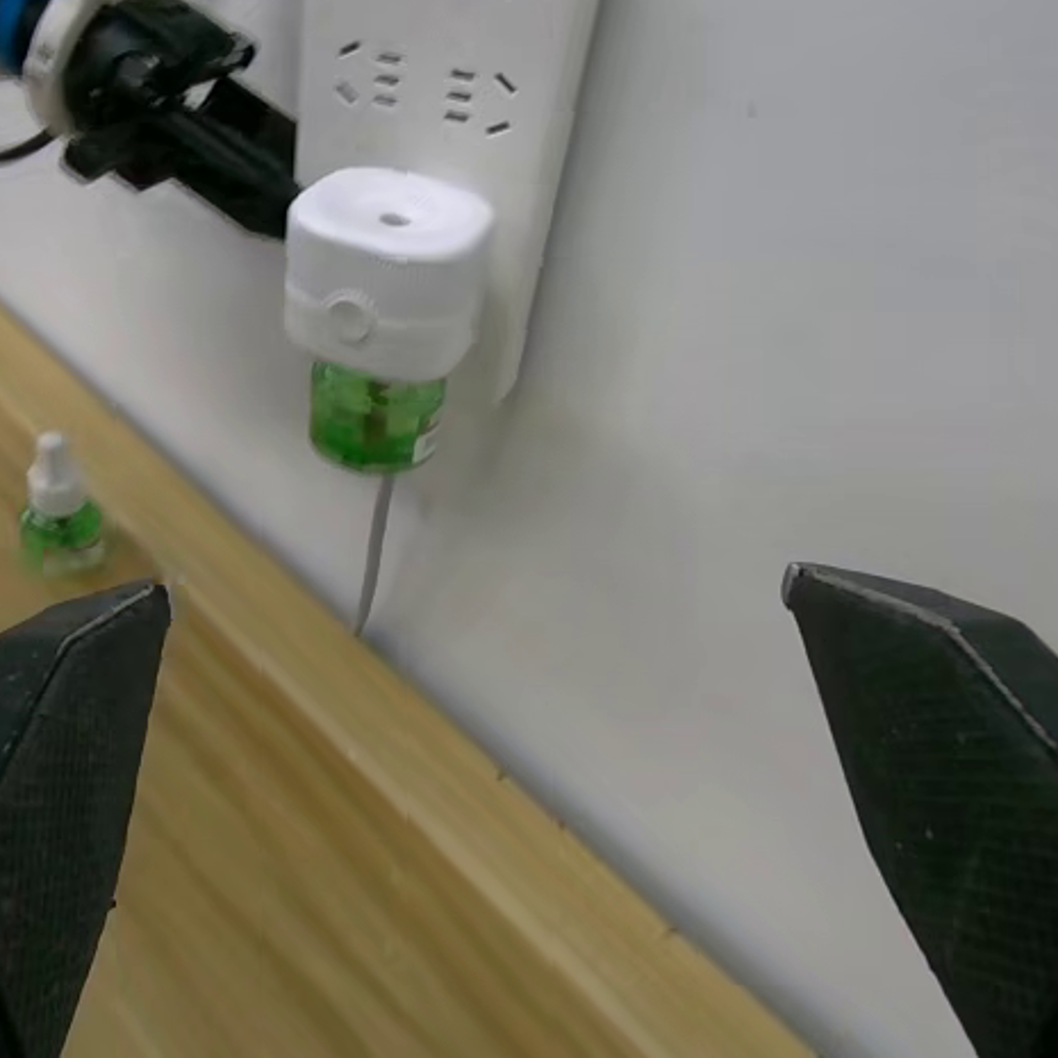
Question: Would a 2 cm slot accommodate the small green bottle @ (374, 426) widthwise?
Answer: No

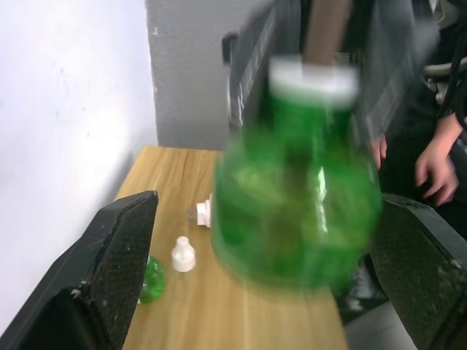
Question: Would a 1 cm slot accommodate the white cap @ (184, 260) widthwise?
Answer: No

